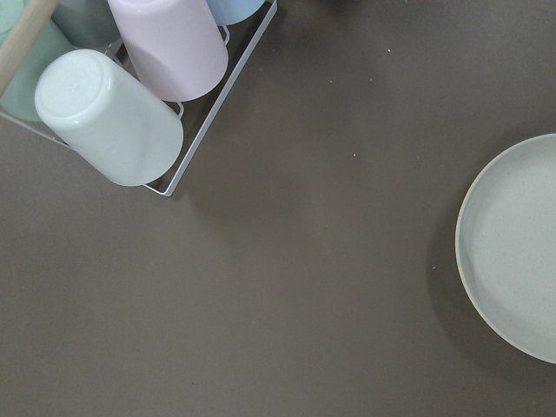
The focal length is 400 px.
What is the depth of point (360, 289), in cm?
37.7
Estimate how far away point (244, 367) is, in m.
0.379
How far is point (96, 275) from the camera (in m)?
0.400
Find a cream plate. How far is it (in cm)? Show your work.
Pixel: (512, 252)
Edge pixels: (505, 149), (505, 340)
Size in the image = 340 − 149 = 191 px
True size ≈ 16.2 cm
Depth = focal length × true size ÷ size in the image = 400 × 16.2 ÷ 191 = 33.9 cm
